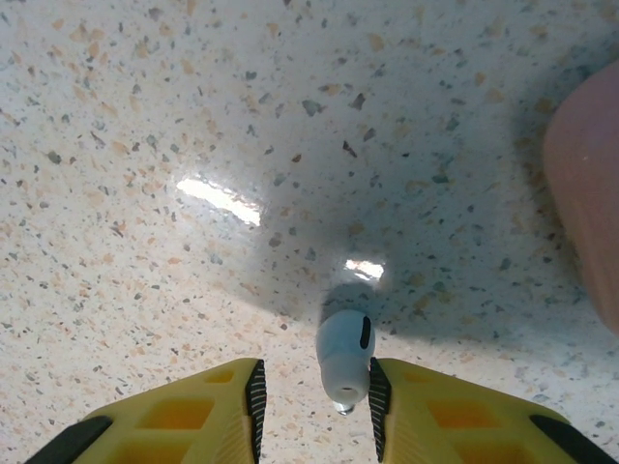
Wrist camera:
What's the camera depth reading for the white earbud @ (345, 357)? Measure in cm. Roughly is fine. 9
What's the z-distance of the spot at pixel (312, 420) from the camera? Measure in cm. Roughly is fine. 12
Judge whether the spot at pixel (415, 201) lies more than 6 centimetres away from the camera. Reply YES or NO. YES
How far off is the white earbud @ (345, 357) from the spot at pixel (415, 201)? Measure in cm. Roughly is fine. 4
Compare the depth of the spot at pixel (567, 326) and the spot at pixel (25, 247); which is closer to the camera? spot at pixel (567, 326)
